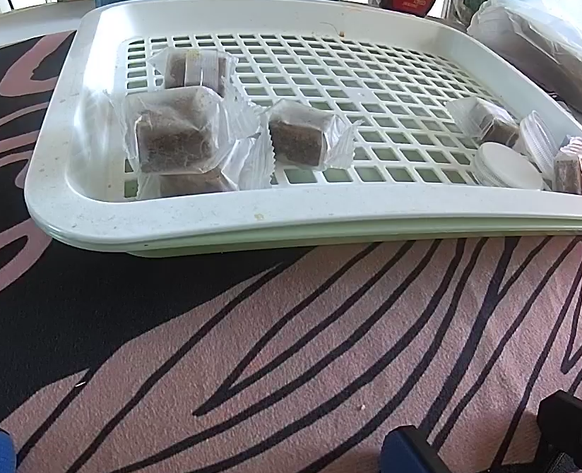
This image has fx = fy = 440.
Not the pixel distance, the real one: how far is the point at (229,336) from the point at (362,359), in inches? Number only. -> 1.7
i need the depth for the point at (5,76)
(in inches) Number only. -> 9.7
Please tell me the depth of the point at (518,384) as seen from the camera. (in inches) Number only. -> 5.4
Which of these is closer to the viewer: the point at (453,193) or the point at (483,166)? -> point at (453,193)
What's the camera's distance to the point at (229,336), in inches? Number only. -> 5.2
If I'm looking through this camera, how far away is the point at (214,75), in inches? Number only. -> 6.1
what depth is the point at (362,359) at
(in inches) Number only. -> 5.2
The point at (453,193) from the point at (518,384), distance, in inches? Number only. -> 2.8
